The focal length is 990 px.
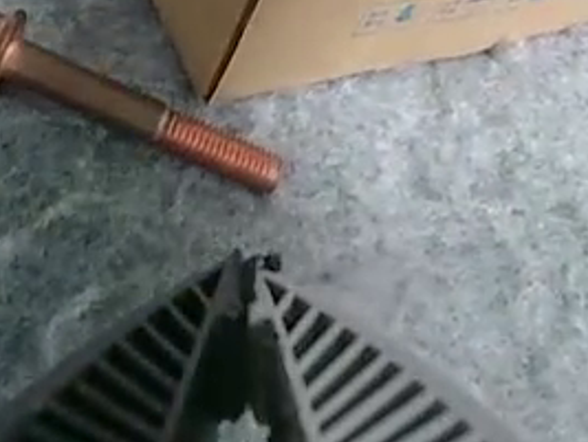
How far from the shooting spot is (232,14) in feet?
0.672

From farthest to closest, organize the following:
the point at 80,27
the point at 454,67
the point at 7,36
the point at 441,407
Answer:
the point at 454,67
the point at 80,27
the point at 7,36
the point at 441,407

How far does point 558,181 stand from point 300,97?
0.071m

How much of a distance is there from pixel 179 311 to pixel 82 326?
0.083 meters

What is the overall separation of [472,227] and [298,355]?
138 millimetres

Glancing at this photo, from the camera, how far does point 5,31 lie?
20.7 centimetres

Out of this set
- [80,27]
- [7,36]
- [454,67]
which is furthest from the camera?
[454,67]

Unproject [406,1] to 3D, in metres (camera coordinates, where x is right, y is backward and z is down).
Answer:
(0.026, -0.226, -0.051)

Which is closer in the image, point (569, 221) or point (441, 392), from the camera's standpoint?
point (441, 392)

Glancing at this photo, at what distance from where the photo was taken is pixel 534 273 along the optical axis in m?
0.239

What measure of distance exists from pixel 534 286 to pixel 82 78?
11.5cm

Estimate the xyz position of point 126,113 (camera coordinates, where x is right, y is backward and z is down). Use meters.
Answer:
(-0.037, -0.216, -0.024)

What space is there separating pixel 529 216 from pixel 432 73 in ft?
0.151

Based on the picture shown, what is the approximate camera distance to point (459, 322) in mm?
226

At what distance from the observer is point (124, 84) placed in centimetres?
21.9

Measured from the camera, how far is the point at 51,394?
0.336 feet

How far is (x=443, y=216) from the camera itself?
23.9cm

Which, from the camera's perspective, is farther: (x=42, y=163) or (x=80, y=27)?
(x=80, y=27)

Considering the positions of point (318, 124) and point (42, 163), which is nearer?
point (42, 163)

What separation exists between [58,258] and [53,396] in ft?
0.344

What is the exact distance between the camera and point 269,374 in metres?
0.113

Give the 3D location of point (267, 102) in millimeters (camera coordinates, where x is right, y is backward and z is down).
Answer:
(-6, -240, -29)

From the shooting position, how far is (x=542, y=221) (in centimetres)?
24.8
